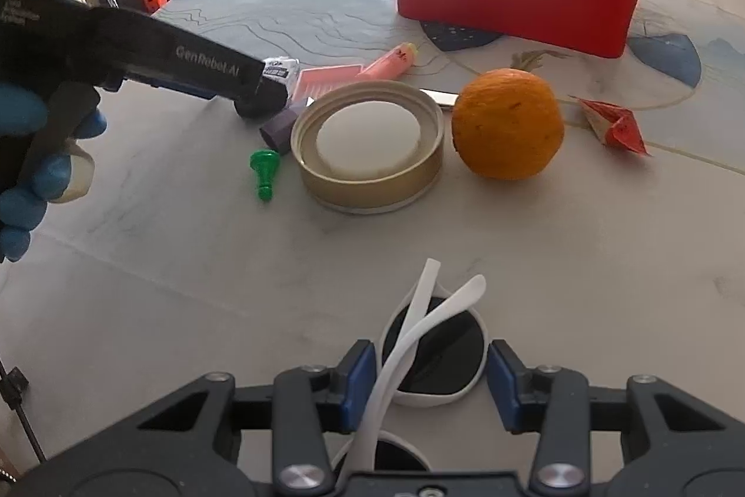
(1) Please check if the orange located at <505, 116>'s width goes beyond 98 mm.
Solution: no
